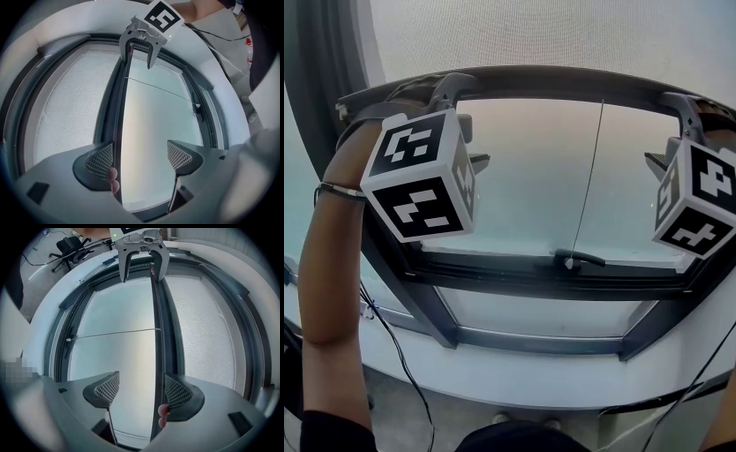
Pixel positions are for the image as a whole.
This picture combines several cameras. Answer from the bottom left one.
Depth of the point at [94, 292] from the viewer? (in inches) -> Roughly 14.9 in.
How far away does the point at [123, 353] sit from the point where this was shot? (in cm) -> About 20.7 cm.
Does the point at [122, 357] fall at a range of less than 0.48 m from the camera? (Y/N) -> Y
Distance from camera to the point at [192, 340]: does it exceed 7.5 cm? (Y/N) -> Y
